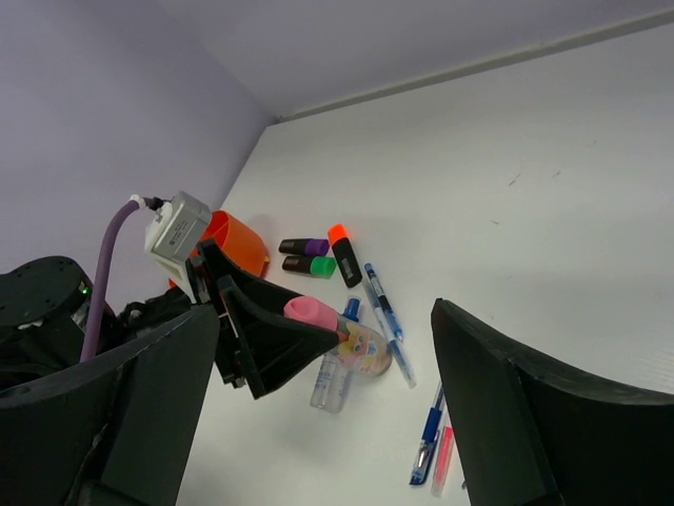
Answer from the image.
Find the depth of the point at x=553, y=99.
468 mm.

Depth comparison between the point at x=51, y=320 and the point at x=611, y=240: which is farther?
The point at x=611, y=240.

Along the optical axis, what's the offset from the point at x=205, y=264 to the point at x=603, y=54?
125 mm.

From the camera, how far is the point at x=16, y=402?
64 mm.

